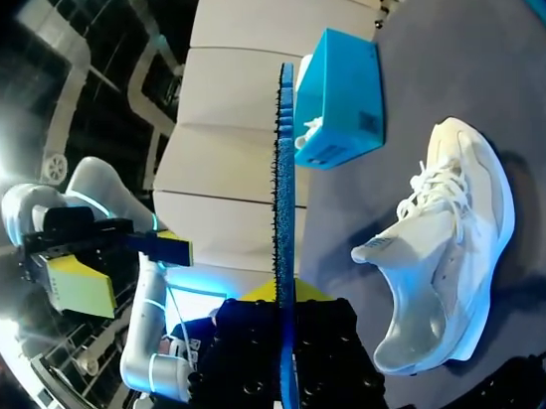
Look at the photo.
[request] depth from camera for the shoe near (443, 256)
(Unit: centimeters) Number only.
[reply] 11.5
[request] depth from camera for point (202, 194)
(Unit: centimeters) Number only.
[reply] 164.3
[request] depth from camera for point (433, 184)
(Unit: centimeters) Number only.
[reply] 16.1
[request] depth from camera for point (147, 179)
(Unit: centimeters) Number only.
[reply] 482.9
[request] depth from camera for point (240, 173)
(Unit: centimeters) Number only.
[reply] 172.6
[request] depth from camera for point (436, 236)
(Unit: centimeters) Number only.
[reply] 11.6
